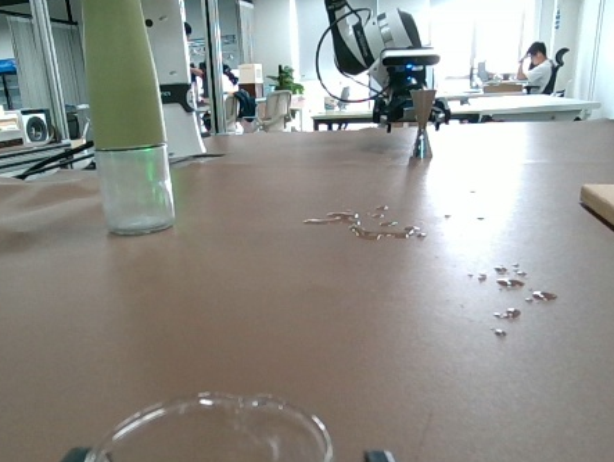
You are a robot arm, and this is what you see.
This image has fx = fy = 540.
Operator: Estimate the depth separation of the point at (x=451, y=136) relative to the point at (x=148, y=432). Use millimeters.
Robot: 1113 mm behind.
Operator: Roughly how much farther back than the point at (x=398, y=419) is the point at (x=329, y=347) (millimeters)?
Robot: The gap is 63 mm.
Operator: Judging by depth only, is the point at (x=336, y=454) nearer to the viewer than the point at (x=412, y=285)? (yes/no)
Robot: yes
Operator: how far the point at (x=148, y=432) from the point at (x=315, y=333)
Use millimeters.
Robot: I'd say 114 mm.
